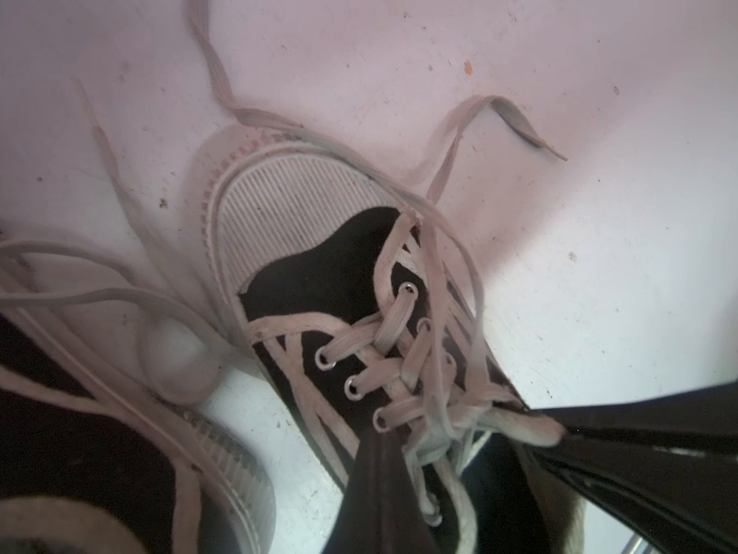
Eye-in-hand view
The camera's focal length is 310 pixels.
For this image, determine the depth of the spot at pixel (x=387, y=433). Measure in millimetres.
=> roughly 92 mm
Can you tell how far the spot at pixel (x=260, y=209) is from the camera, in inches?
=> roughly 5.6 in
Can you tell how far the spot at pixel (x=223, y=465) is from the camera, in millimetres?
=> roughly 128 mm
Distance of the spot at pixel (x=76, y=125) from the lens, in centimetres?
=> roughly 13.6 cm
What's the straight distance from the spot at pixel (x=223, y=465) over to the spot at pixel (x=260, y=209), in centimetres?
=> roughly 10.2 cm
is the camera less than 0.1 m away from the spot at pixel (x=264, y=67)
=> no
